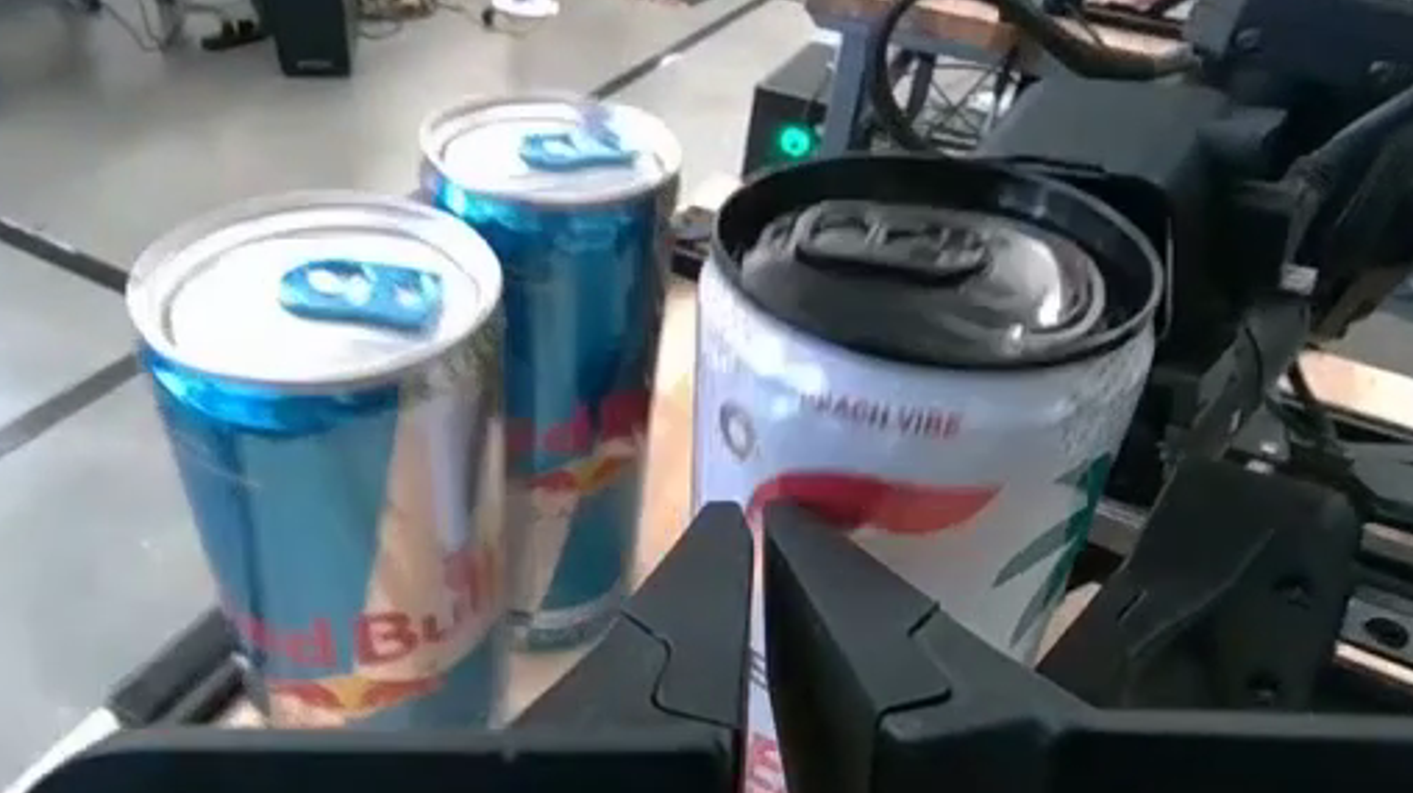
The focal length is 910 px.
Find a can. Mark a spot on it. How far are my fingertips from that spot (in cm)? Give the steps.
Where the fingertips would meet: at (754, 549), depth ≈ 11.0 cm
Can: at (549, 165), depth ≈ 17.9 cm
Forward = object depth − fingertip depth = 17.9 − 11.0 = 6.9 cm
Right of the fingertips ≈ -3.4 cm
Down from the fingertips ≈ -6.4 cm
Distance = √(forward² + right² + down²) = √(6.9² + (-3.4)² + (-6.4)²) = 10.0 cm
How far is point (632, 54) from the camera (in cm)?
382.4
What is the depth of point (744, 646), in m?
0.070
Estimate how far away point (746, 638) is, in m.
0.072
